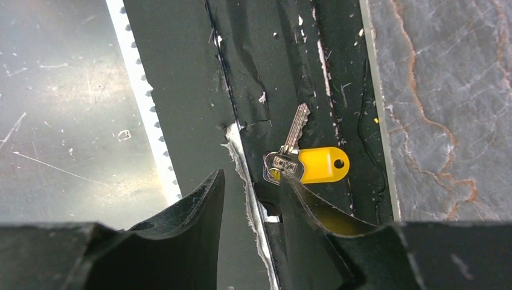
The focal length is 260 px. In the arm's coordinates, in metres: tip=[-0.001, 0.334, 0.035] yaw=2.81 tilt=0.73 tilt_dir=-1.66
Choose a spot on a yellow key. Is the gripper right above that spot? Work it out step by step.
Yellow key: at (313, 164)
Going straight down, the gripper lands at: (258, 167)
Error right in the image ≈ 0.035 m
Error up in the image ≈ 0.004 m
Image right, in the arm's axes = (cos(yaw), sin(yaw)) = (cos(2.81), sin(2.81)) = (-0.946, 0.326)
Image up, in the arm's axes = (-sin(yaw), cos(yaw)) = (-0.326, -0.946)
Move = error right × image right + error up × image up = 0.035 × (-0.946, 0.326) + 0.004 × (-0.326, -0.946) = (-0.034, 0.008) m
New position = tip + move = (-0.001, 0.334) + (-0.034, 0.008) = (-0.035, 0.342) m
Distance to move = √((-0.034)² + 0.008²) = 0.035 m
Lined up (within 0.02 m)? 0.035 ≥ 0.02, so no
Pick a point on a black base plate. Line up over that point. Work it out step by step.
Black base plate: at (259, 60)
Going straight down, the gripper lands at: (258, 167)
Error right in the image ≈ 0.002 m
Error up in the image ≈ 0.066 m
Image right, in the arm's axes = (cos(yaw), sin(yaw)) = (cos(2.81), sin(2.81)) = (-0.946, 0.326)
Image up, in the arm's axes = (-sin(yaw), cos(yaw)) = (-0.326, -0.946)
Move = error right × image right + error up × image up = 0.002 × (-0.946, 0.326) + 0.066 × (-0.326, -0.946) = (-0.023, -0.062) m
New position = tip + move = (-0.001, 0.334) + (-0.023, -0.062) = (-0.024, 0.272) m
Distance to move = √((-0.023)² + (-0.062)²) = 0.066 m
Already lined up (within 0.02 m)? 0.066 ≥ 0.02, so no
